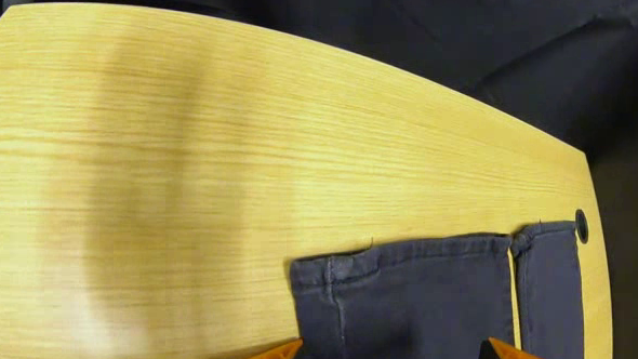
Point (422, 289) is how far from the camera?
0.196m

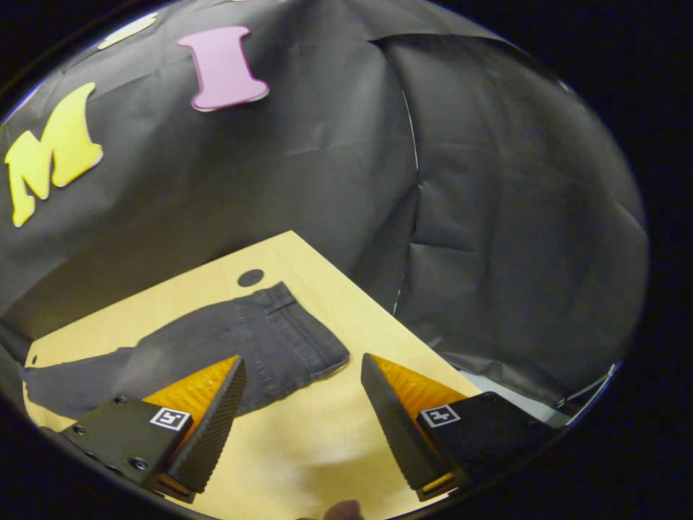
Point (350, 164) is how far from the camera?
0.519m

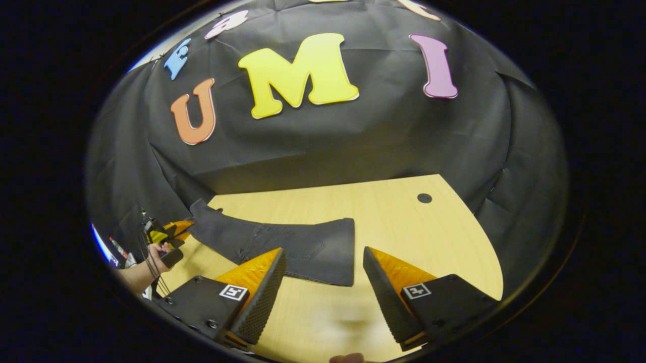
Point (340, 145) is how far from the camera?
0.527m

